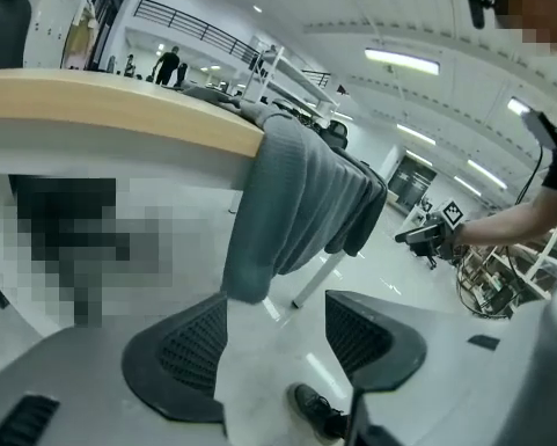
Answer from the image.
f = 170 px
Measured in 3D, the distance from the spot at pixel <117, 269> to the spot at pixel <308, 331> is 0.98 m.
Along the camera's viewing axis, the spot at pixel <117, 257> is 0.66 m out.
The range from the camera to the spot at pixel <281, 102> is 2.83 m.
